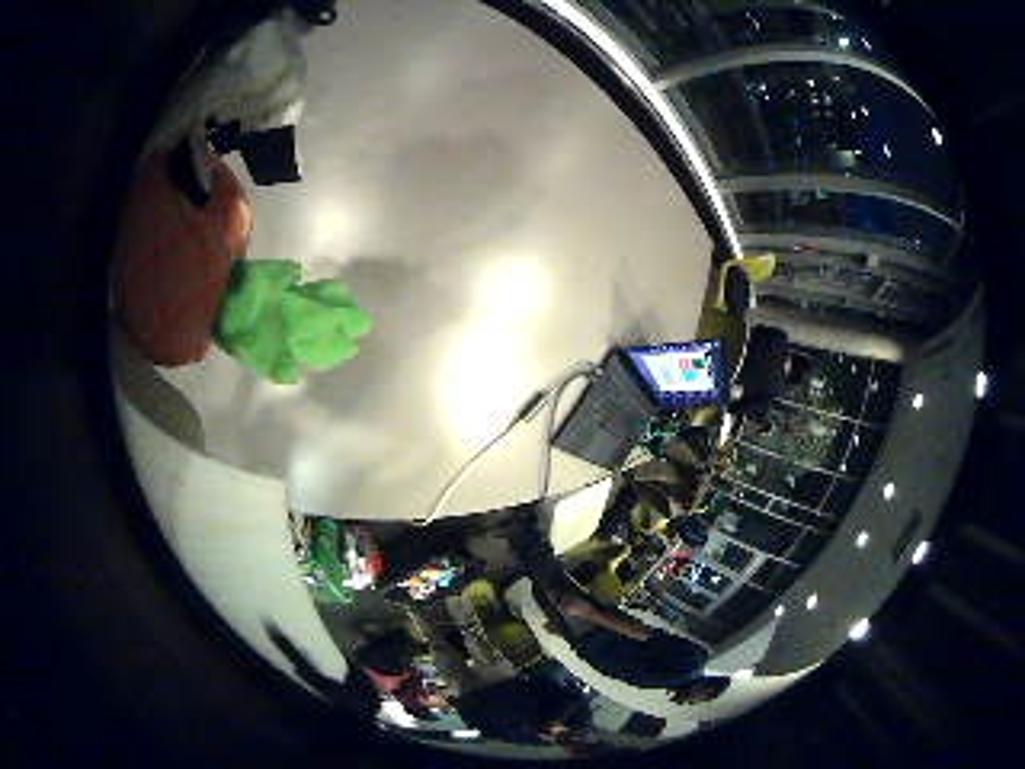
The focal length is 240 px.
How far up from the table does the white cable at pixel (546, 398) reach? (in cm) 1.6 cm
